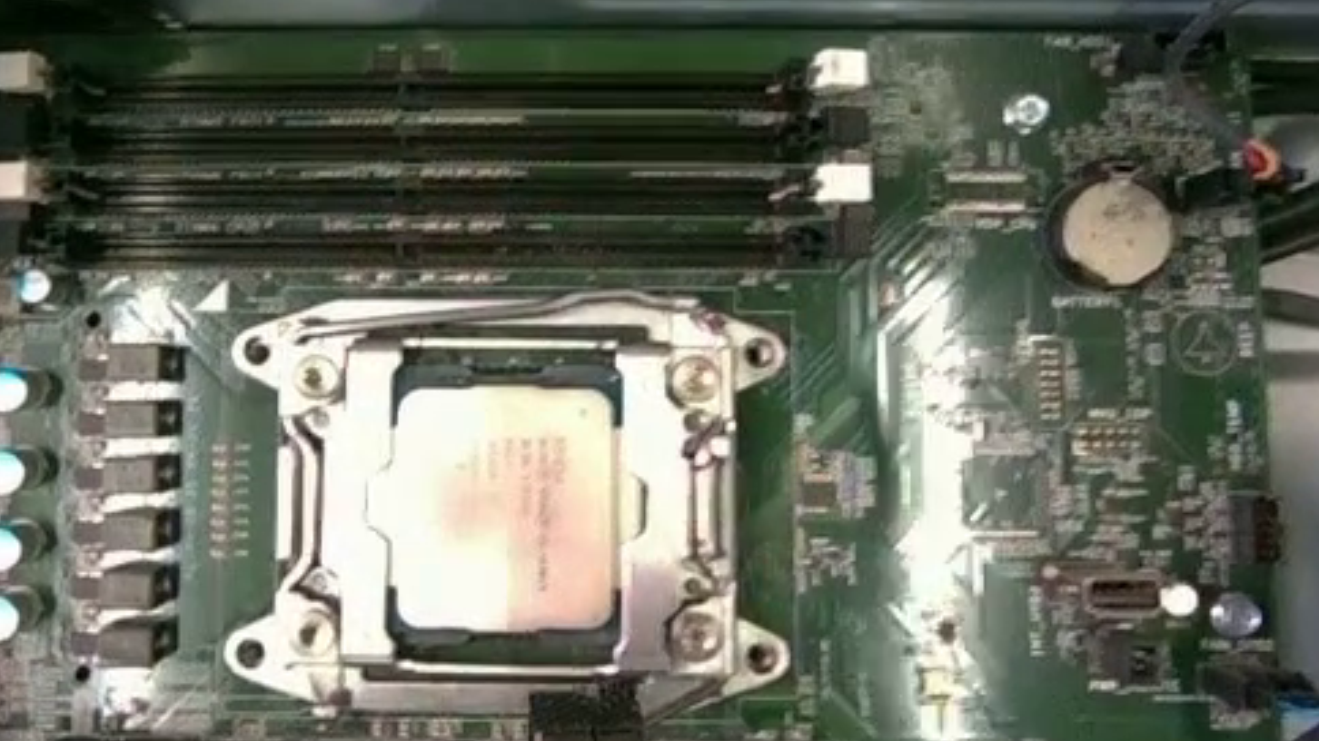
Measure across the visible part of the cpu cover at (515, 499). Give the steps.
True size: about 8.3 cm
Edge pixels: (279, 504), (734, 496)
Apparent size = sqrt((734 - 279)^2 + (504 - 496)^2) = 455 px
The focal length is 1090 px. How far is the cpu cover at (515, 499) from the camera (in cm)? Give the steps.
Distance = focal length * true size / apparent size = 1090 * 8.3 / 455 = 19.9 cm
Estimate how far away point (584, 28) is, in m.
0.209
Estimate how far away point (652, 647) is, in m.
0.191
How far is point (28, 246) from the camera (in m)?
0.191
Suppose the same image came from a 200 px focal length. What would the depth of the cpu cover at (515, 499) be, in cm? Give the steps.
Distance = focal length * true size / apparent size = 200 * 8.3 / 455 = 3.6 cm
